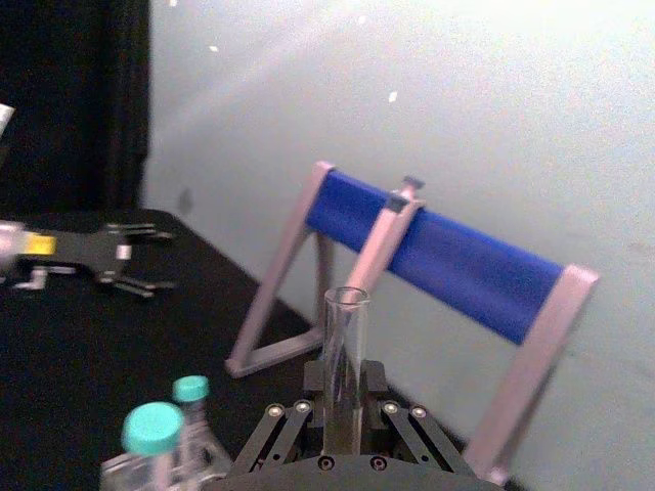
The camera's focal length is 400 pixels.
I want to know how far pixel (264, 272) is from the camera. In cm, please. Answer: roughly 72.5 cm
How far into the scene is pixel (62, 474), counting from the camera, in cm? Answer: roughly 34.0 cm
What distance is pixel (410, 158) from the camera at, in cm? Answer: roughly 49.6 cm
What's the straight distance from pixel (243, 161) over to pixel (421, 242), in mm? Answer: roughly 460 mm
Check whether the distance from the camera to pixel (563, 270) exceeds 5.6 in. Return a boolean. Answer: true
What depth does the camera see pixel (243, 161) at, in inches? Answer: roughly 28.9 in
